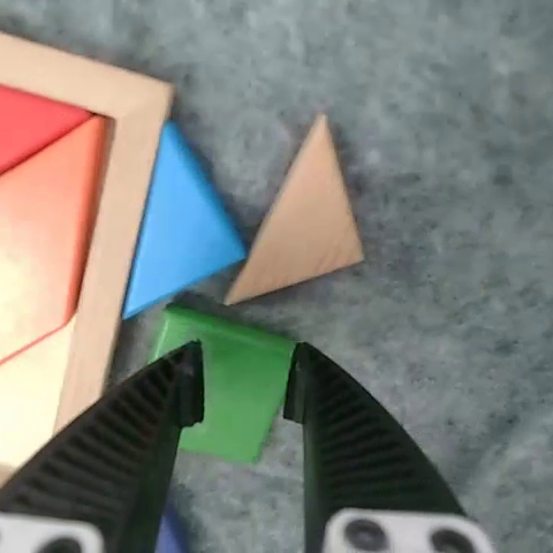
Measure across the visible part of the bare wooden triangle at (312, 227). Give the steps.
Actual size ≈ 2.4 cm
Opposite edges: (270, 206), (362, 253)
Size in the image = √((362 - 270)² + (253 - 206)²) = 103 px
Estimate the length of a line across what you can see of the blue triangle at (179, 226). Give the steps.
Actual size ≈ 2.3 cm
Opposite edges: (143, 218), (241, 240)
Size in the image = √((241 - 143)² + (240 - 218)²) = 100 px
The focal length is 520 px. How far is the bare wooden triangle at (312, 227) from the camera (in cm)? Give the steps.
Distance = focal length × actual size / size in the image = 520 × 2.4 / 103 = 12.1 cm
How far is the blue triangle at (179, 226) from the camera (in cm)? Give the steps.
Distance = focal length × actual size / size in the image = 520 × 2.3 / 100 = 12.0 cm
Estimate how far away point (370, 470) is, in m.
0.086
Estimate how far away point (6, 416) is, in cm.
13.8
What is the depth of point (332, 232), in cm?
11.9
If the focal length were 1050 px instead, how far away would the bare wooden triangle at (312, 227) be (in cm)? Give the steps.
Distance = focal length × actual size / size in the image = 1050 × 2.4 / 103 = 24.5 cm
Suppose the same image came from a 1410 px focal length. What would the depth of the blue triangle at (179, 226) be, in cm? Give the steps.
Distance = focal length × actual size / size in the image = 1410 × 2.3 / 100 = 32.4 cm
